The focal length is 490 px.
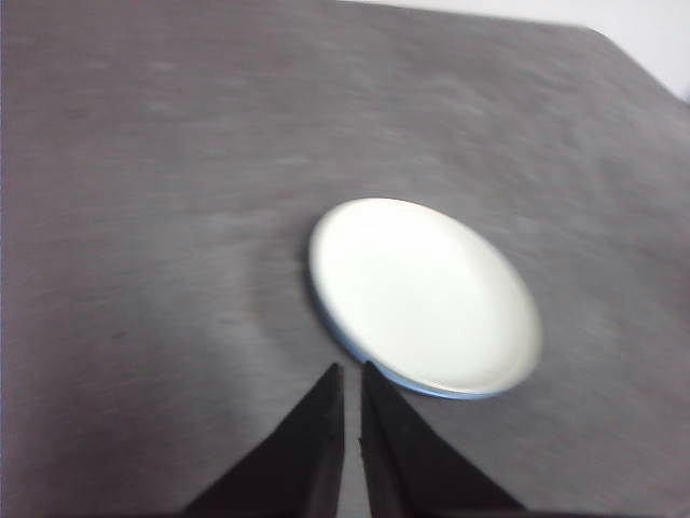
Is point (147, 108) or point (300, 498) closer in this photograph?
point (300, 498)

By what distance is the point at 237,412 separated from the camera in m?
0.34

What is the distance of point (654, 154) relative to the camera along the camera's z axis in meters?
0.79

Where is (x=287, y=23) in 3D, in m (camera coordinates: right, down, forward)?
(-0.094, -0.337, 0.702)

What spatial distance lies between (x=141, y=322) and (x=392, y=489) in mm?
321

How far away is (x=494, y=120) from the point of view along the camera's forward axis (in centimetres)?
70.6

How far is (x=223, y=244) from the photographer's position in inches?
16.66

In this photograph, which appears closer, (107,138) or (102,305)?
(102,305)

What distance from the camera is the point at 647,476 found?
401 mm

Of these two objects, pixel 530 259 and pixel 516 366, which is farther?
pixel 530 259

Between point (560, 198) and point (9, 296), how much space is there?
0.59 m

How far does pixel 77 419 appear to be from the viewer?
0.30 meters

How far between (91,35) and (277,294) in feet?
1.29

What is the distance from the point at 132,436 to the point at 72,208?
200mm

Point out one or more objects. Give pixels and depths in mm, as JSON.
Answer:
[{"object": "blue plate", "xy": [356, 354], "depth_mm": 383}, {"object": "white plate", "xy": [423, 295], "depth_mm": 449}]

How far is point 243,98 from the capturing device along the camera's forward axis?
56.2 centimetres

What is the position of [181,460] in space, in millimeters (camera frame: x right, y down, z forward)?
(-107, 125, 307)

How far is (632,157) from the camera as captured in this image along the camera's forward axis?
76.1cm
